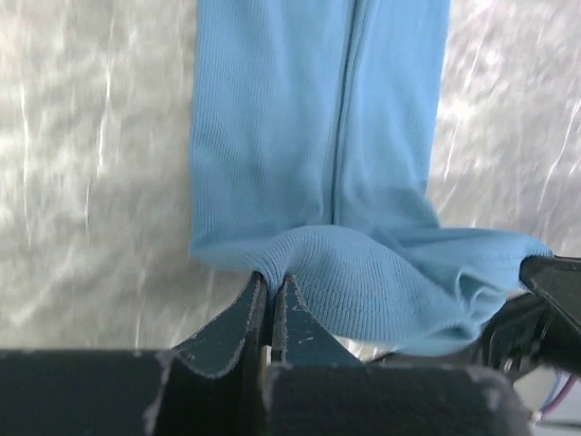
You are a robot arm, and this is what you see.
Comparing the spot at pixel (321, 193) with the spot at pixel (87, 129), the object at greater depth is the spot at pixel (321, 193).
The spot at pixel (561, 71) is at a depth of 14.4 inches.
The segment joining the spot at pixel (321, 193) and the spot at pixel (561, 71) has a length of 10.9 inches.
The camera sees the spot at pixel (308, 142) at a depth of 9.3 inches.
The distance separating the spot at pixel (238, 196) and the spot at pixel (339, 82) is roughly 3.5 inches.
